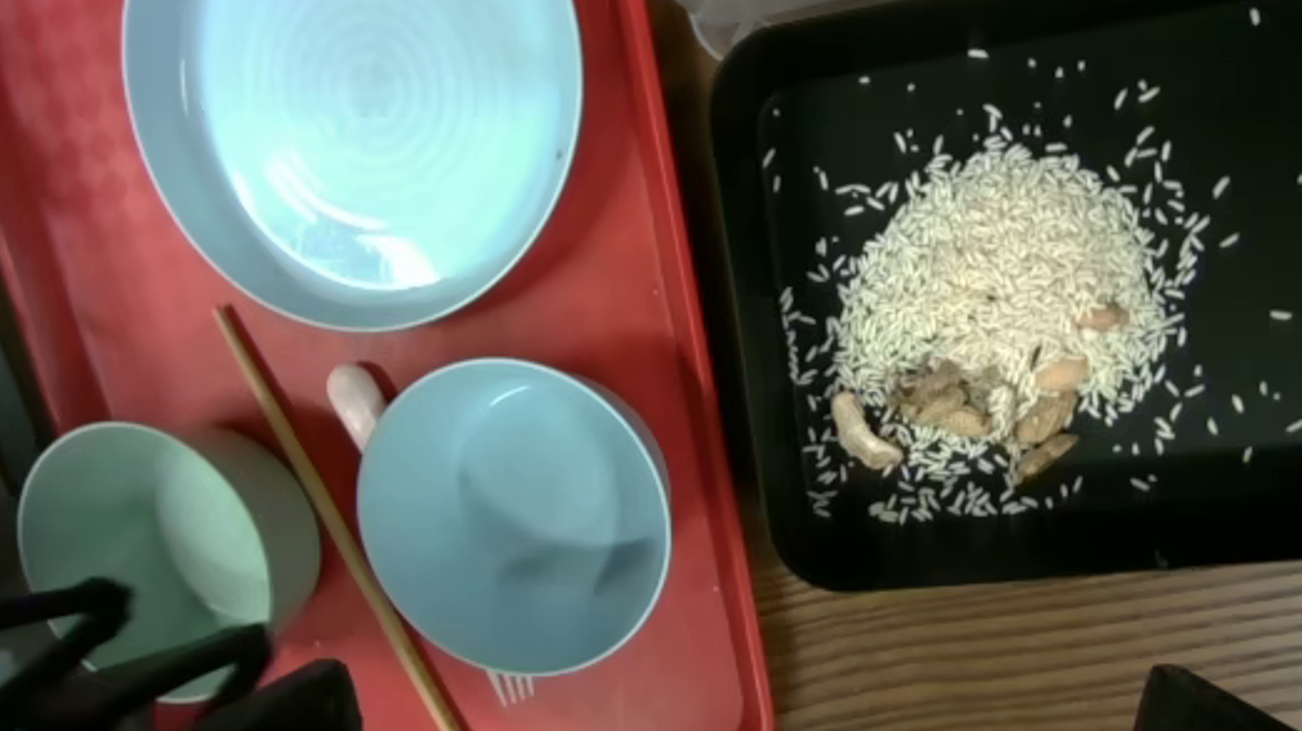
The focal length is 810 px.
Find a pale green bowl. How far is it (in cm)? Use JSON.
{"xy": [163, 515], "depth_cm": 36.8}
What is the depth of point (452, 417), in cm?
31.4
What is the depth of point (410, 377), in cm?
33.4
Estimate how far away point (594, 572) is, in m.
0.328
